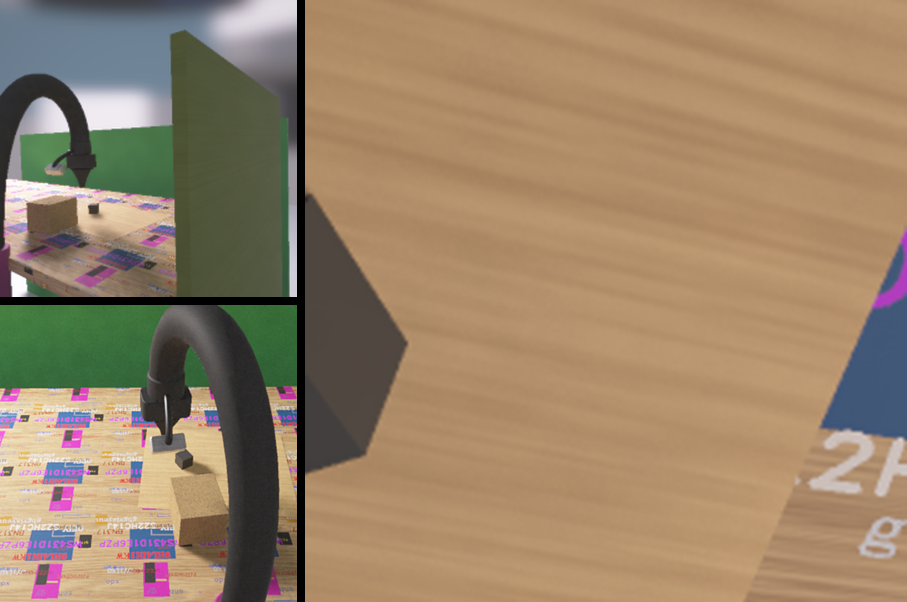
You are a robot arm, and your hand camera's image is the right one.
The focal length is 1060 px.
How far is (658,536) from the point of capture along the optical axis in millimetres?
207

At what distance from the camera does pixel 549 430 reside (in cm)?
19.5

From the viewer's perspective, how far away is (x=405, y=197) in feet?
0.564

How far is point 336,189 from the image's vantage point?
0.564 feet
